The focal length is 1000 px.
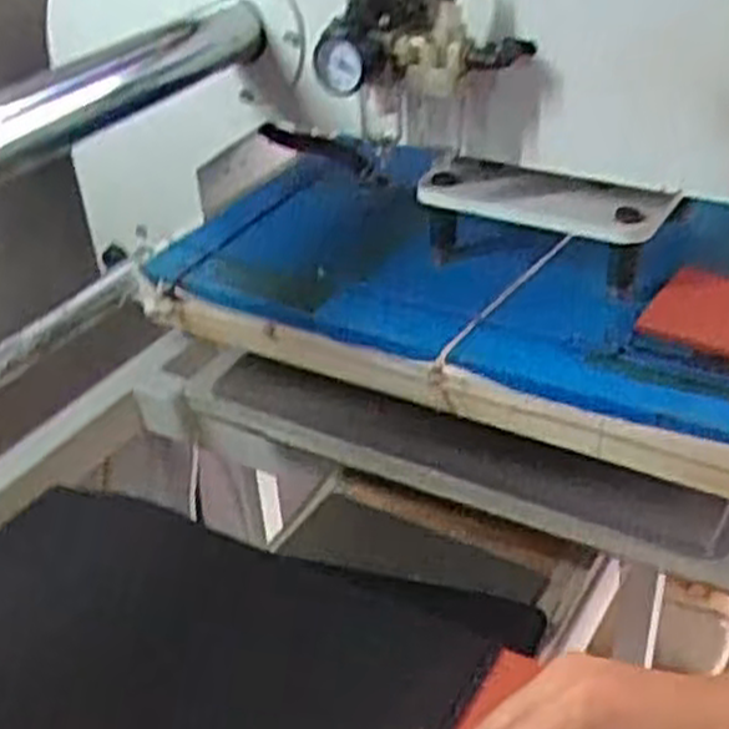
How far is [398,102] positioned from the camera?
0.723m

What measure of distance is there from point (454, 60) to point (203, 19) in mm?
217

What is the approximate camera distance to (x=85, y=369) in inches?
43.32

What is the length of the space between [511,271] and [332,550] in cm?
28.6

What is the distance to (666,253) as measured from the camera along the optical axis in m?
0.748

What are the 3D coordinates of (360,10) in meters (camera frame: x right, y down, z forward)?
(-0.003, -0.240, 0.683)

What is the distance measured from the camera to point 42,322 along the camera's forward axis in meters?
0.926

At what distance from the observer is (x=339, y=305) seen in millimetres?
784

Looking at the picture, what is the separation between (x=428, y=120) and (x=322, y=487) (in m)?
0.367

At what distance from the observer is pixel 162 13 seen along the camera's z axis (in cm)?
93.1

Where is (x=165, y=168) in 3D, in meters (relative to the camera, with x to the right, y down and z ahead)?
(-0.187, -0.184, 0.942)

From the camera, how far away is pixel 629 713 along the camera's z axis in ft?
1.300

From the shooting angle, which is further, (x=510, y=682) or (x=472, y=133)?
(x=472, y=133)

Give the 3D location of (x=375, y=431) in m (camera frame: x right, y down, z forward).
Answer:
(0.010, 0.057, 0.846)

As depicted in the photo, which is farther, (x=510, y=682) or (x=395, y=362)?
(x=395, y=362)

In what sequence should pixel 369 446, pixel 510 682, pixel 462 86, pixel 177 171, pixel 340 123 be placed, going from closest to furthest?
pixel 510 682 < pixel 462 86 < pixel 340 123 < pixel 369 446 < pixel 177 171

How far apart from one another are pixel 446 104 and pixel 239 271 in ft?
0.756

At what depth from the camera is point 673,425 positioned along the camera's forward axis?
0.643m

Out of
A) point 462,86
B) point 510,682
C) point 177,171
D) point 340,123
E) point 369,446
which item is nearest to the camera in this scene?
point 510,682

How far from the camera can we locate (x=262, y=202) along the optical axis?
3.041 feet

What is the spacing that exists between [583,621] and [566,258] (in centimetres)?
29.1

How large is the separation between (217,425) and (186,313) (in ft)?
0.461

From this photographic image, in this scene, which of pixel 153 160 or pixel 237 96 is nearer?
pixel 237 96
